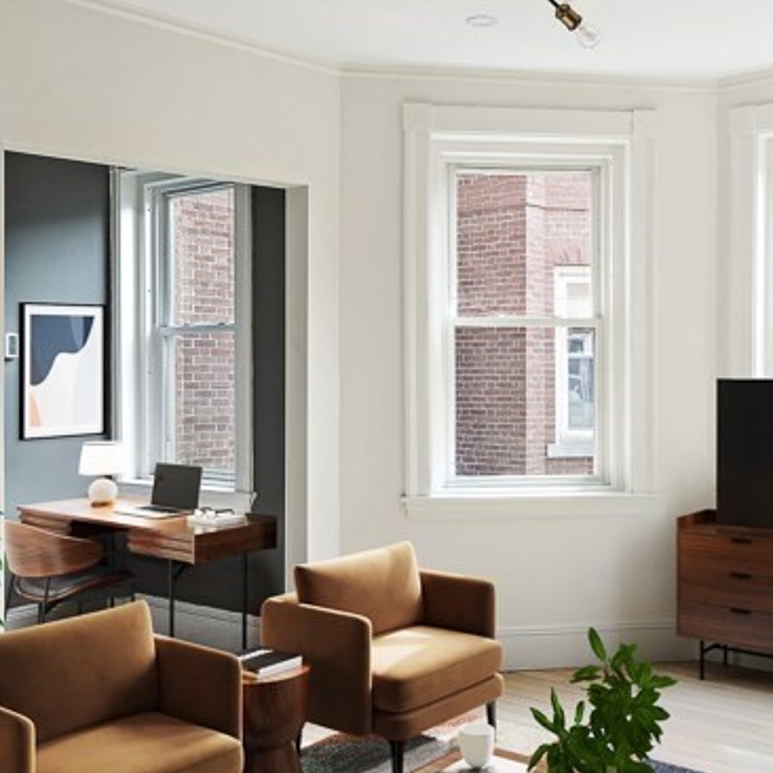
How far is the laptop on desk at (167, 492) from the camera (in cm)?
577.0
